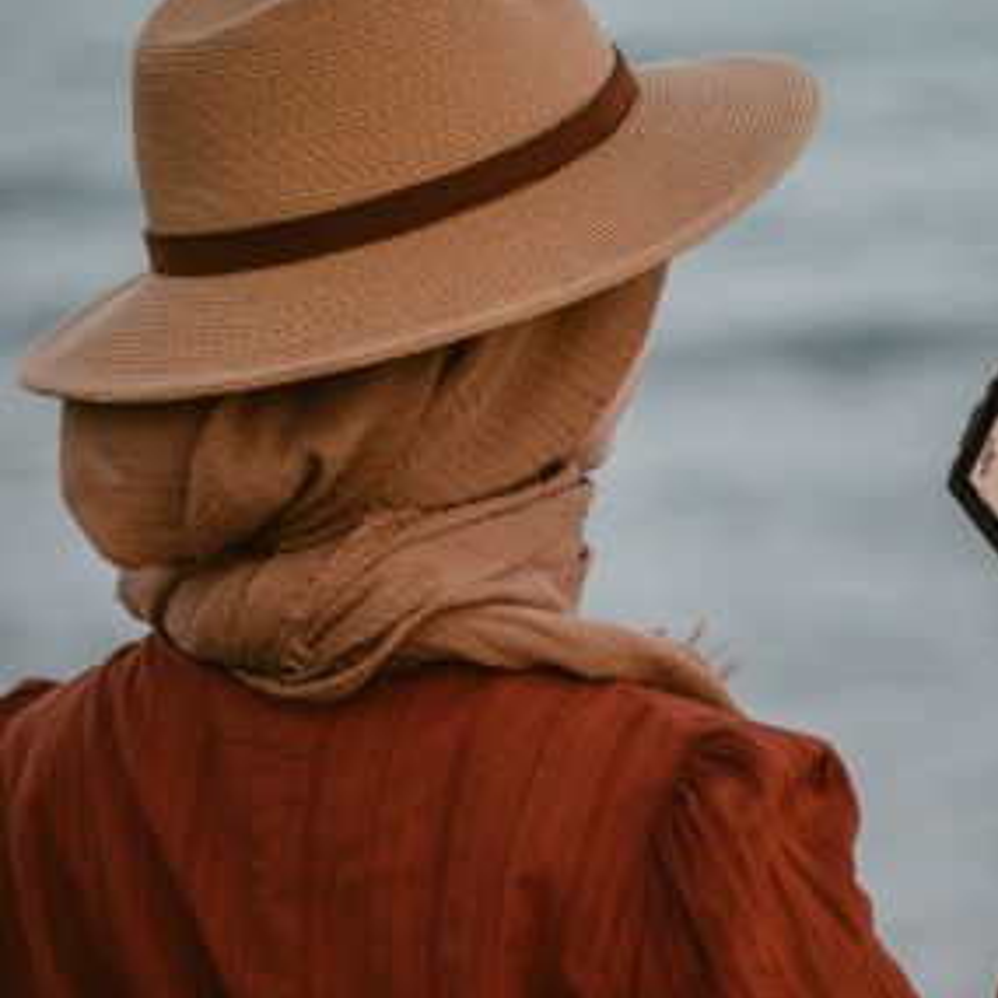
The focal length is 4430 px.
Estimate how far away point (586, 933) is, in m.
1.815
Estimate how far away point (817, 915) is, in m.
1.803
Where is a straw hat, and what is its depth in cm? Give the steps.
Pixel: (397, 152)
Opposite edges: (26, 355), (789, 61)
Span in pixels = sqrt((789 - 26)^2 + (355 - 61)^2) = 818 px
Real span: about 34.5 cm
Distance from the camera = focal length * real span / span in pixels = 4430 * 34.5 / 818 = 186.8 cm
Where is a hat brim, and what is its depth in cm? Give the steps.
Pixel: (453, 260)
Opposite edges: (33, 386), (817, 113)
Span in pixels = sqrt((817 - 33)^2 + (386 - 113)^2) = 830 px
Real span: about 34.8 cm
Distance from the camera = focal length * real span / span in pixels = 4430 * 34.8 / 830 = 185.7 cm
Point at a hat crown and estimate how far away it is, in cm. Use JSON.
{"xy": [355, 57], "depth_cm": 185.6}
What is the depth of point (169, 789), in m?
1.898
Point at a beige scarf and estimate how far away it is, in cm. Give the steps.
Pixel: (379, 509)
Opposite edges: (85, 530), (590, 495)
Span in pixels = sqrt((590 - 85)^2 + (530 - 495)^2) = 506 px
Real span: about 21.0 cm
Distance from the camera = focal length * real span / span in pixels = 4430 * 21.0 / 506 = 183.9 cm
